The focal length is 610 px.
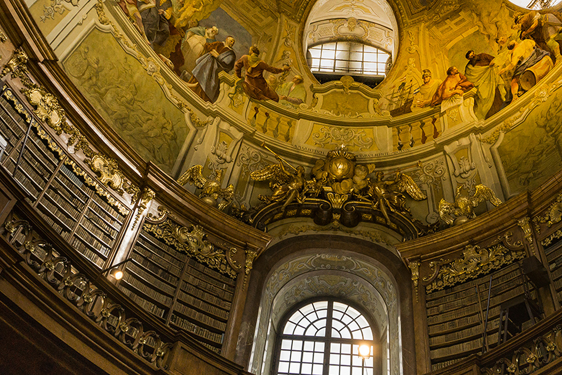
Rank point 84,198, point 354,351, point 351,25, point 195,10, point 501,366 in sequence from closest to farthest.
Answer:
point 501,366
point 84,198
point 354,351
point 195,10
point 351,25

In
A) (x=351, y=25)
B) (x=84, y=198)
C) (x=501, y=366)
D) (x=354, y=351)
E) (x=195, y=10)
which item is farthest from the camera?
(x=351, y=25)

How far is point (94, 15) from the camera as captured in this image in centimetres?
1226

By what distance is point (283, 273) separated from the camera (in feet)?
42.7

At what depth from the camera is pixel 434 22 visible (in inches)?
651

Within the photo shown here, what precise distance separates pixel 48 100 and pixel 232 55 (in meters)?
6.20

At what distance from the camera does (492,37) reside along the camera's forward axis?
15.0m

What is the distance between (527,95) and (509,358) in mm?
6828

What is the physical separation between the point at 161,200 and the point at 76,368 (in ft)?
14.6

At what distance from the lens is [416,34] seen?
55.2 feet

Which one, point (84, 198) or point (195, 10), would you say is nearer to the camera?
point (84, 198)

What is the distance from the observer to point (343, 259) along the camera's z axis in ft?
43.2

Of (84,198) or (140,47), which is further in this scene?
(140,47)

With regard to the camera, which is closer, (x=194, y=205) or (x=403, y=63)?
(x=194, y=205)

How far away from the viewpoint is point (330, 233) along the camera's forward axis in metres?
13.3

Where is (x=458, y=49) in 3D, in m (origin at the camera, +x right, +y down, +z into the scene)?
(4.70, -3.67, 15.83)

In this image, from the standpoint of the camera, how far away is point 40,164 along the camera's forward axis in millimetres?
9752

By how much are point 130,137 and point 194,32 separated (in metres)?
3.98

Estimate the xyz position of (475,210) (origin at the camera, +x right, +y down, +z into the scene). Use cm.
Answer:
(406, 48, 1250)

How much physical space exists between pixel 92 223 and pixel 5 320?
3179 millimetres

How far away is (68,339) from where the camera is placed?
7.64 metres

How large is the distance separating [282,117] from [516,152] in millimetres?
5863

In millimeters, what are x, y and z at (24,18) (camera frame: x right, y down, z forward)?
(-4015, -2668, 10055)
